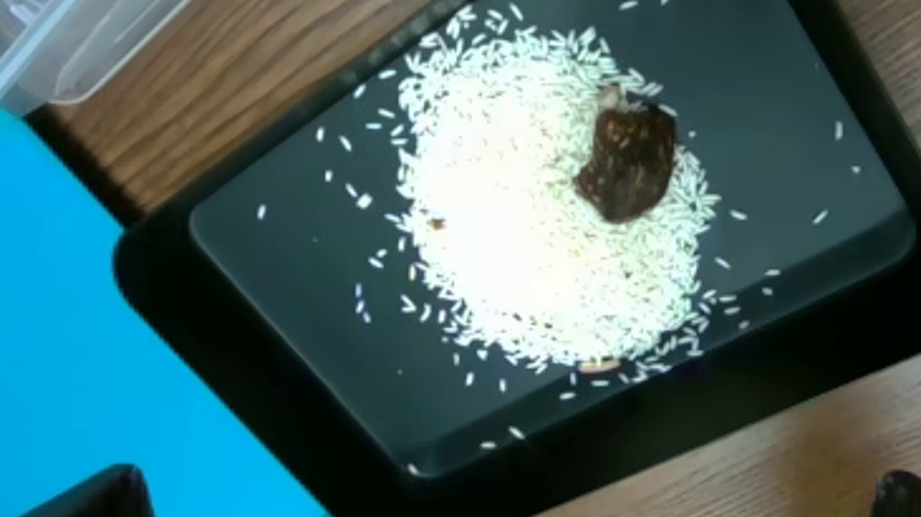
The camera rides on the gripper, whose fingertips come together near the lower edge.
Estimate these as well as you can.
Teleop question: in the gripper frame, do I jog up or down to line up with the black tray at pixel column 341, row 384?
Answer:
Go down.
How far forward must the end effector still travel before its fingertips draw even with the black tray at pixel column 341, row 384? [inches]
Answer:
Approximately 9.2 in.
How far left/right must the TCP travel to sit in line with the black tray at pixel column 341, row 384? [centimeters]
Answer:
That's 7.6 cm to the left.
